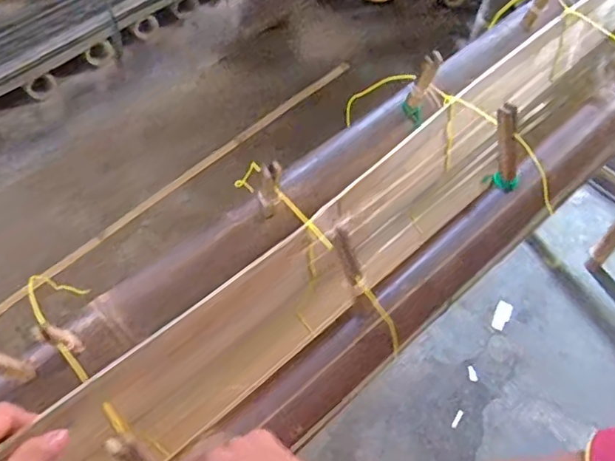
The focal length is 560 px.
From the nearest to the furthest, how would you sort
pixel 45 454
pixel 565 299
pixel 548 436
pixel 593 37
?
pixel 45 454 < pixel 593 37 < pixel 548 436 < pixel 565 299

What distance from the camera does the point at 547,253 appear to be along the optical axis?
1.42m

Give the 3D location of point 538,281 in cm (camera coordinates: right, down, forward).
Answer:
(58.5, 12.8, 137.8)

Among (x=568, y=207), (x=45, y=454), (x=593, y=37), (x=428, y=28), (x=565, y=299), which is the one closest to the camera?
(x=45, y=454)

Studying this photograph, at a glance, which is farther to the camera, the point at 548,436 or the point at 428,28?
the point at 428,28

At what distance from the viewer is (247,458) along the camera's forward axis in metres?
0.33

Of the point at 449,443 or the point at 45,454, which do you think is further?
the point at 449,443

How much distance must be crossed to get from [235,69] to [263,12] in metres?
0.19

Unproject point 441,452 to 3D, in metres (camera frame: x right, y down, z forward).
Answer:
(0.295, 0.488, 1.208)

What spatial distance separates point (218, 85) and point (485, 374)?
113.7 cm

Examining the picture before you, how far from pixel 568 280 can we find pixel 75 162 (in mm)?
1330

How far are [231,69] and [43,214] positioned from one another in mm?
688

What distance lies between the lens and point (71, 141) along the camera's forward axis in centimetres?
148.4

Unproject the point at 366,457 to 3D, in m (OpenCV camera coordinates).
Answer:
(0.129, 0.496, 1.210)

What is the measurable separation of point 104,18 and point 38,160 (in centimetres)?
42.5

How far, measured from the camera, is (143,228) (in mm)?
1447

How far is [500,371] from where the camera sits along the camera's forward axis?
4.206ft

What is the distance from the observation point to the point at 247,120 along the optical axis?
1.88 metres

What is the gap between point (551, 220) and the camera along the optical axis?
1544 mm

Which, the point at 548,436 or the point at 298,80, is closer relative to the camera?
the point at 548,436

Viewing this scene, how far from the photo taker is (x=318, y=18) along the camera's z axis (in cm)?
186.2

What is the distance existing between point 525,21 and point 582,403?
986 millimetres

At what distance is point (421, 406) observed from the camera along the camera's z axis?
125.1cm
